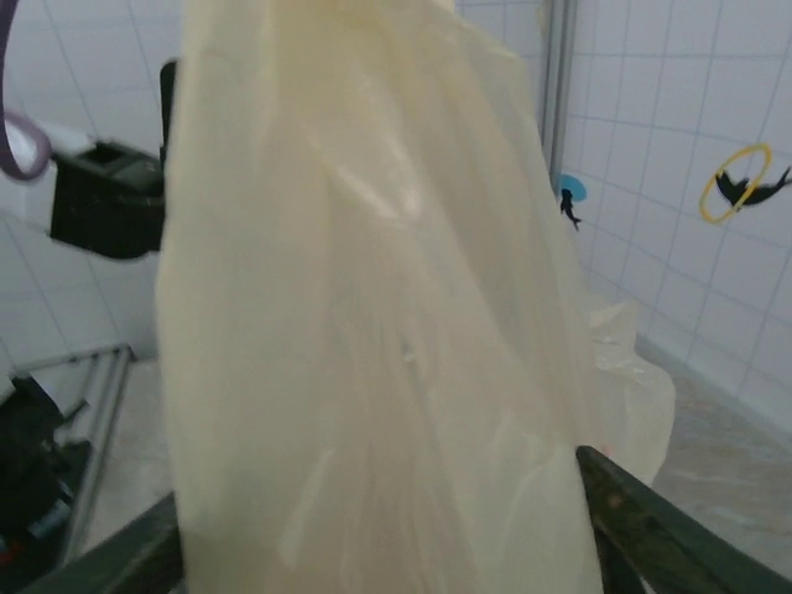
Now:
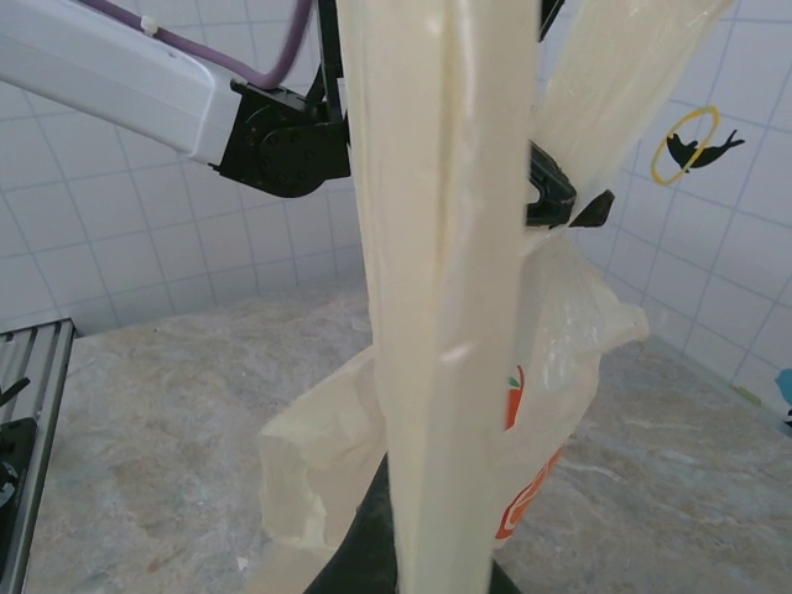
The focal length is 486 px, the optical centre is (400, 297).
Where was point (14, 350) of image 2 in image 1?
[77, 373]
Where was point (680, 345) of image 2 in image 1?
[734, 391]
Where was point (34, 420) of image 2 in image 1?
[88, 440]
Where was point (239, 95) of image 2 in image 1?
moved
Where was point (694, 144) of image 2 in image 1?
[745, 182]
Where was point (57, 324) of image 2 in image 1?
[116, 352]
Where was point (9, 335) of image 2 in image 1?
[74, 360]
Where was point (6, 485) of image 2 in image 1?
[58, 502]
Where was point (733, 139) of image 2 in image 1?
[787, 176]
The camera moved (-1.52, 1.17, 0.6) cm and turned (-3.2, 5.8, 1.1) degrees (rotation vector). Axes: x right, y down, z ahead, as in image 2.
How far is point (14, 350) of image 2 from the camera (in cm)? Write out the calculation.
In image 1: (77, 373)
Lens distortion: small
With the camera's turn undone = (77, 373) rotated by (3.2, -5.8, -1.1) degrees = (5, 357)
Parallax in x = 5 - 14 = -9 px, too small to triangulate
Depth ≈ 64.3 cm
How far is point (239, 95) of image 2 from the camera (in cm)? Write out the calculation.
In image 1: it moved, so can't triangulate
Depth ≈ 27.7 cm
